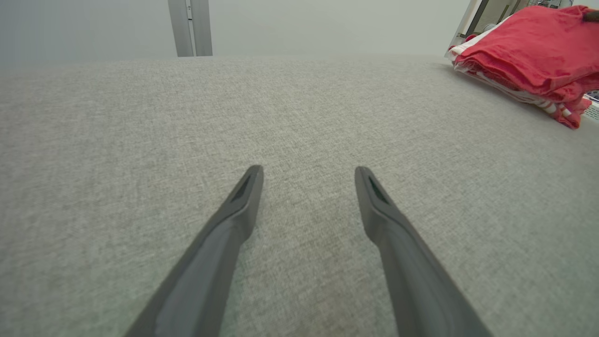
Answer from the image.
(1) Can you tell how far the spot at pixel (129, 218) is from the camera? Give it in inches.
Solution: I'd say 4 in.
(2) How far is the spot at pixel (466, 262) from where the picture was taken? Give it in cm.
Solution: 10 cm or so.
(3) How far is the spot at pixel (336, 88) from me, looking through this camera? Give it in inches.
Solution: The depth is 9 in.
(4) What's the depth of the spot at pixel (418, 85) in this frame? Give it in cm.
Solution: The spot at pixel (418, 85) sits about 26 cm away.
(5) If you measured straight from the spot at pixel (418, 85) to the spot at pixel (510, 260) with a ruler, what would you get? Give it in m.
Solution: Straight line: 0.21 m.
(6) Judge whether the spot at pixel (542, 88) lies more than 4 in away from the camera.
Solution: Yes
